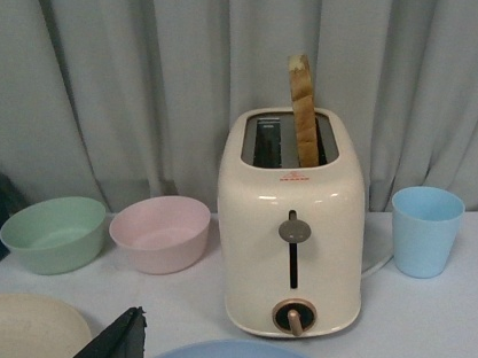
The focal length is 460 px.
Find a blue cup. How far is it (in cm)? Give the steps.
Position in the image: (426, 239)
Endpoints: (428, 187), (428, 277)
Size in the image = 277 - 187 = 90 px
True size ≈ 10.0 cm
Distance = focal length · true size / size in the image = 460 · 10.0 / 90 = 51.1 cm
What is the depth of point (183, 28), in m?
0.473
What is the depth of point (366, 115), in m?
0.518
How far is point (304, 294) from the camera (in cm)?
39.1
